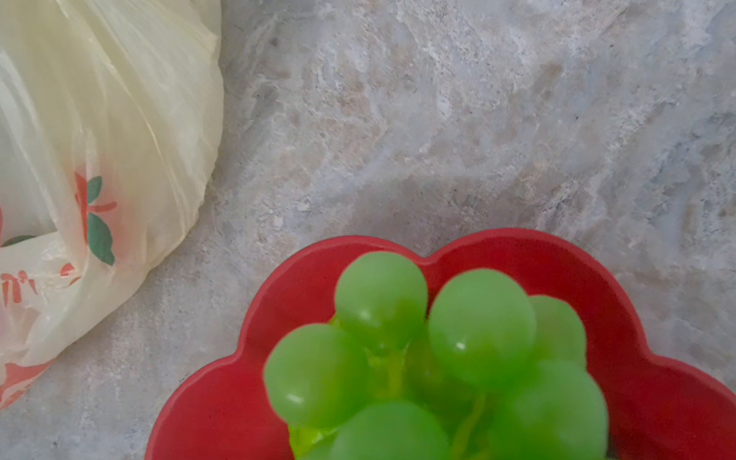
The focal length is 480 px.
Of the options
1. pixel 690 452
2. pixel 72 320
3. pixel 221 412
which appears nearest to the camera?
pixel 690 452

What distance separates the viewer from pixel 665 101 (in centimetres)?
20.2

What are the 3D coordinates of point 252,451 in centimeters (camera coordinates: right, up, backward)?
(-5.1, -9.5, -22.5)

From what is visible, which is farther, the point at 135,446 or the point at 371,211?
the point at 135,446

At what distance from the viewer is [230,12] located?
0.967ft

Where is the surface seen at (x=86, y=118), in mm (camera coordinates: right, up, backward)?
(-114, 42, -236)

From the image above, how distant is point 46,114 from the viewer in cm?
22.8

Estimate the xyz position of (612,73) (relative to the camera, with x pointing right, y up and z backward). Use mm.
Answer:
(114, 68, -212)

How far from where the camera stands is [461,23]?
24.3cm

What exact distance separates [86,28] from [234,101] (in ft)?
0.230

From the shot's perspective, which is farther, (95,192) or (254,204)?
(254,204)

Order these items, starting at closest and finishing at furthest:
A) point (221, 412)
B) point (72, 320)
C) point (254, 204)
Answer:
point (221, 412), point (72, 320), point (254, 204)

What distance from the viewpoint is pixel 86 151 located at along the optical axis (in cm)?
23.5

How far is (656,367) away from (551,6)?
165mm

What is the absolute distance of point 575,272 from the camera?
6.42 inches

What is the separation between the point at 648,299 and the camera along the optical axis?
193 mm

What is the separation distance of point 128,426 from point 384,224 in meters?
0.177

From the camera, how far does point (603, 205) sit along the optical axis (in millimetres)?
206

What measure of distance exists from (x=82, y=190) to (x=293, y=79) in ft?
0.355

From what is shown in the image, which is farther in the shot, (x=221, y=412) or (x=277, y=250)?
(x=277, y=250)

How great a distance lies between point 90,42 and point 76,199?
61mm

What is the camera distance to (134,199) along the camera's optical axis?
0.245 metres

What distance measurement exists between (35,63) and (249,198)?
95mm
